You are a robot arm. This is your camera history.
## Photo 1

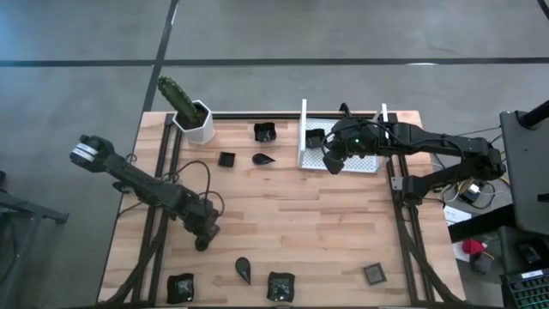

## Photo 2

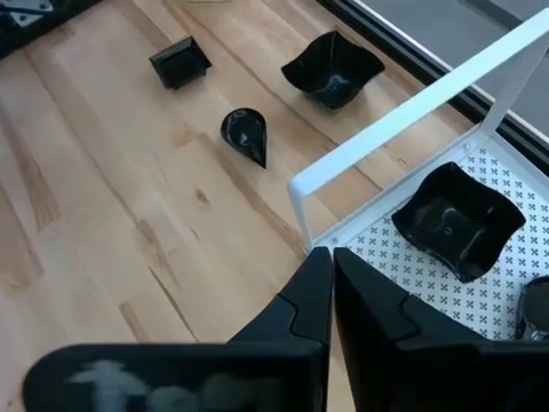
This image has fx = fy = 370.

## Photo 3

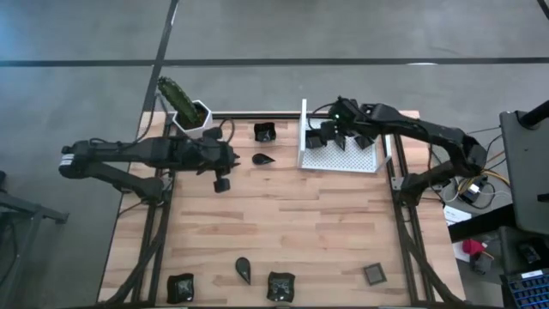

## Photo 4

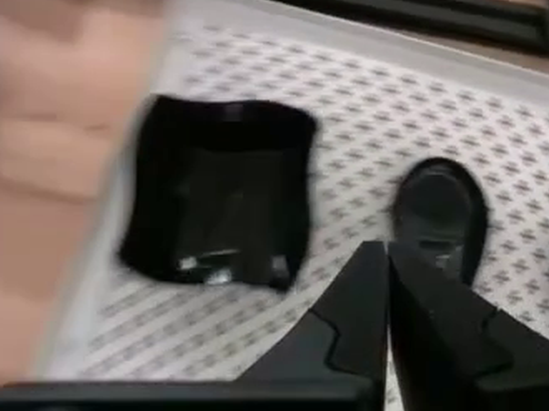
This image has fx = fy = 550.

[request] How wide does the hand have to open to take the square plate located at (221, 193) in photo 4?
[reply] ~8.4 centimetres
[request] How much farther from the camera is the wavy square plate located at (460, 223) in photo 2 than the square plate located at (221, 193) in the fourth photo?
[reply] 7.3 centimetres
